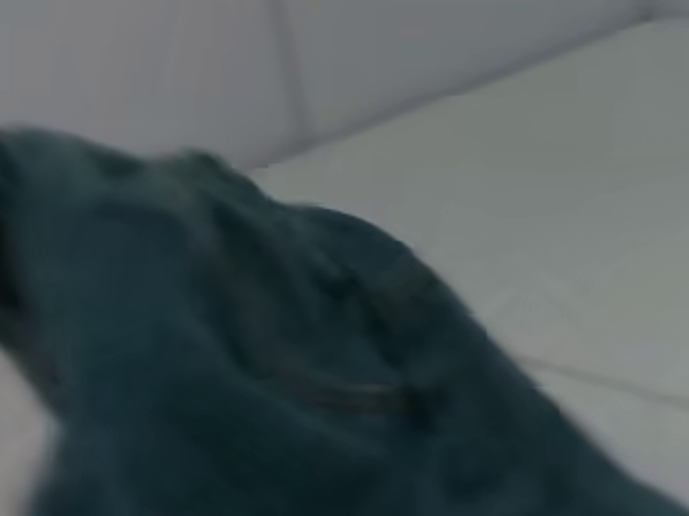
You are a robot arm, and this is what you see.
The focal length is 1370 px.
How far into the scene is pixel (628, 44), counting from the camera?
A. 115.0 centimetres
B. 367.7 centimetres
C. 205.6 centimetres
A
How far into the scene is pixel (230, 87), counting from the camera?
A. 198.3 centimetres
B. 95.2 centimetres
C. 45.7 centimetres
B
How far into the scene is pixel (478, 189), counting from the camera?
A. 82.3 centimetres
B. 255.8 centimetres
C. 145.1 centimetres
A
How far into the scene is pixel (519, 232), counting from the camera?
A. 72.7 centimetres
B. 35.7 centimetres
A
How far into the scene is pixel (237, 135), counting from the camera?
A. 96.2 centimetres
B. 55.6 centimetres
A
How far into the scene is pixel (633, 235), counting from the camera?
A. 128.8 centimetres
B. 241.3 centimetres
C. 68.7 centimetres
C
